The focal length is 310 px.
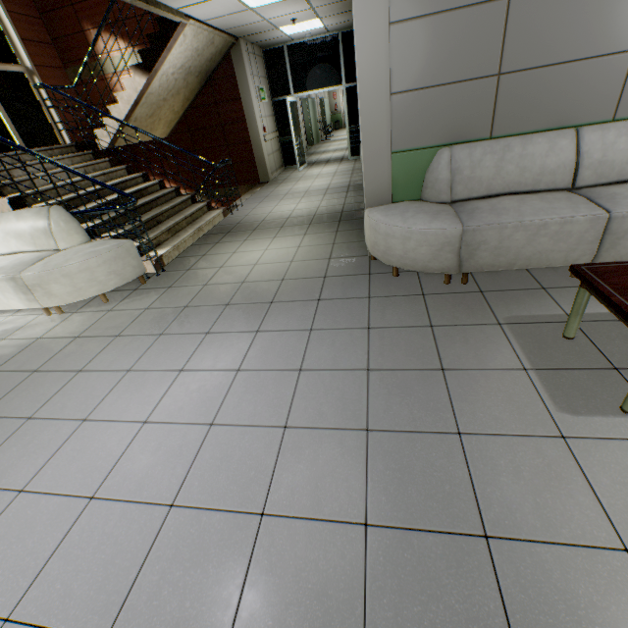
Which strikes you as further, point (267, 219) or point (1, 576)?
point (267, 219)

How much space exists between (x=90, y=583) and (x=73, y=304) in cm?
357

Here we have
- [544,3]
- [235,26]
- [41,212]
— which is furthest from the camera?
[235,26]

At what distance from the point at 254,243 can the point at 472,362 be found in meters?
3.68

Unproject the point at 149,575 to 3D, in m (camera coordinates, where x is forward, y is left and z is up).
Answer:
(1.39, 0.73, -1.16)

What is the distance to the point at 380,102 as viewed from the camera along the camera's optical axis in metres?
2.97

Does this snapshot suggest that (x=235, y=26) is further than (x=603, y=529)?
Yes

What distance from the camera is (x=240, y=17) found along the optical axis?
611 centimetres

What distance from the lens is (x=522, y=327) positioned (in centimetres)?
237

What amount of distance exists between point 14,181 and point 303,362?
4.78 meters

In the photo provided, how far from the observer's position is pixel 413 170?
3.28 meters

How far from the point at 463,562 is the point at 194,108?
10.6 metres

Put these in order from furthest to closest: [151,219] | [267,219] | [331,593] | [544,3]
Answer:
1. [267,219]
2. [151,219]
3. [544,3]
4. [331,593]

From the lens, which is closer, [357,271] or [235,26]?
[357,271]

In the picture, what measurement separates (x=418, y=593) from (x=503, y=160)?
131 inches

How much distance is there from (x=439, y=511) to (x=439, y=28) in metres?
3.56

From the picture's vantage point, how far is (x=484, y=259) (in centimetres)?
278

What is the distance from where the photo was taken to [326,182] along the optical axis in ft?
26.4

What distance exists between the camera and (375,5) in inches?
103

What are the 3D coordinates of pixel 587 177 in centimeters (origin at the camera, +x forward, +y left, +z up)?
(284, -247, 124)

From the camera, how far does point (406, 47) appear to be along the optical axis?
2.75m

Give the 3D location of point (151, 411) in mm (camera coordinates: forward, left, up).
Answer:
(2223, 1150, -691)

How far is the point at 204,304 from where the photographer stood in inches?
136
